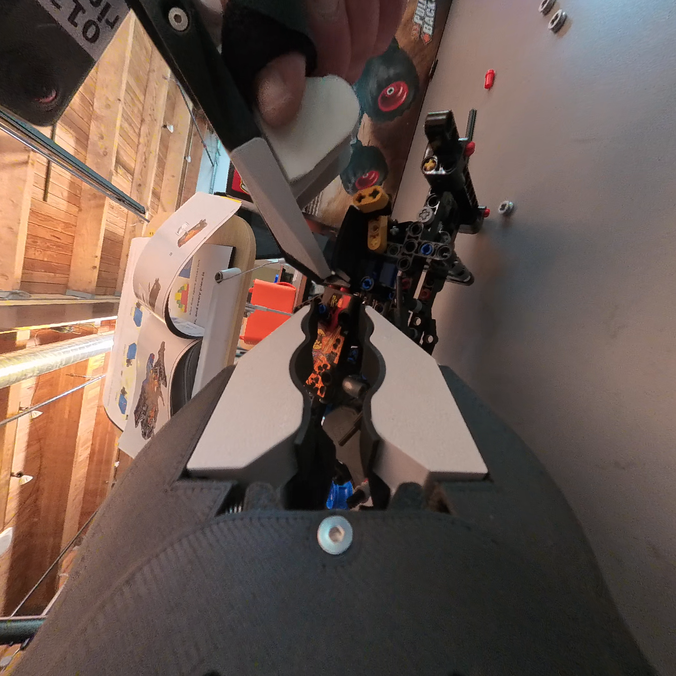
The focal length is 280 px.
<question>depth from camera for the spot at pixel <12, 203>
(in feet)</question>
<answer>roughly 8.6 feet</answer>
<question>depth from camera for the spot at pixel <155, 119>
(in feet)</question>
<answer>roughly 15.8 feet</answer>
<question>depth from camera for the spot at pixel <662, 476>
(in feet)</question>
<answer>roughly 0.3 feet</answer>
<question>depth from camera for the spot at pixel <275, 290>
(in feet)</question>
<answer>roughly 5.9 feet</answer>
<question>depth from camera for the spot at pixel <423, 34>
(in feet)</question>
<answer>roughly 1.0 feet</answer>
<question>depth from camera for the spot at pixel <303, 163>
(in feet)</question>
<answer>roughly 0.4 feet</answer>
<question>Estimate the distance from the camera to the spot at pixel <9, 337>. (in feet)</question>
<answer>roughly 8.8 feet</answer>
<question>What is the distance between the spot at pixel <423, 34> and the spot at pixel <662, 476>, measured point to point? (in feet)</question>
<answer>roughly 1.4 feet</answer>
